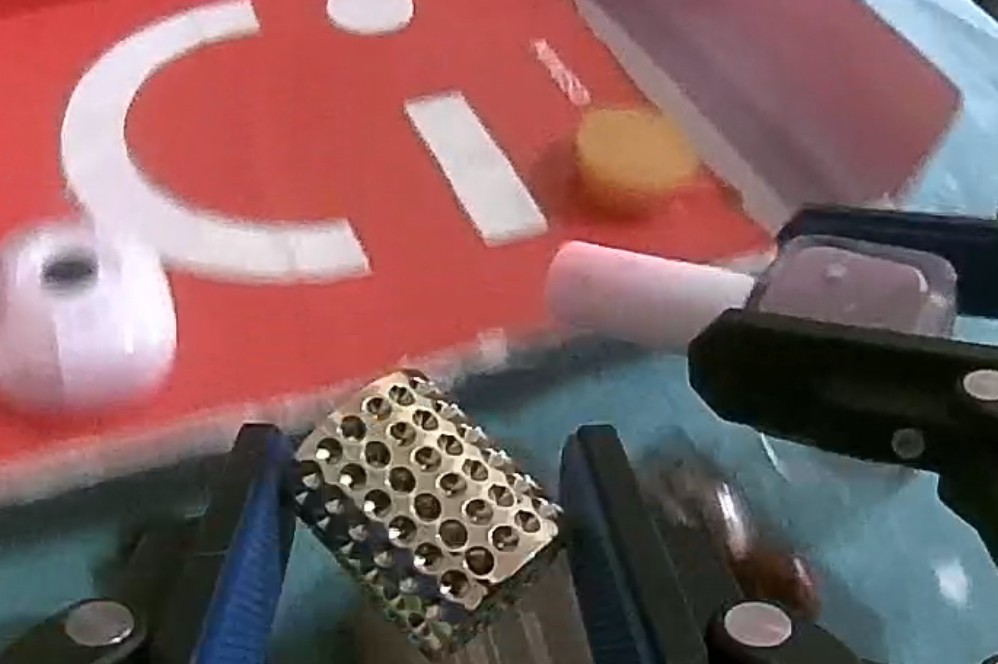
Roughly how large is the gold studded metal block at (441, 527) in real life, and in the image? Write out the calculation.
Actual span ≈ 3.1 cm
Edges: (336, 411), (509, 602)
Span in pixels = √((509 − 336)² + (602 − 411)²) = 258 px
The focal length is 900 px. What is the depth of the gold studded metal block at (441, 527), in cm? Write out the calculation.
Depth = focal length × actual span ÷ span in pixels = 900 × 3.1 ÷ 258 = 10.8 cm
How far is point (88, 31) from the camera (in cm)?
30.1
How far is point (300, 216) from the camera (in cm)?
25.4
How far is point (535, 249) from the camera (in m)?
0.255
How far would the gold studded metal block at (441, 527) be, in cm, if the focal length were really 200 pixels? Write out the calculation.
Depth = focal length × actual span ÷ span in pixels = 200 × 3.1 ÷ 258 = 2.4 cm
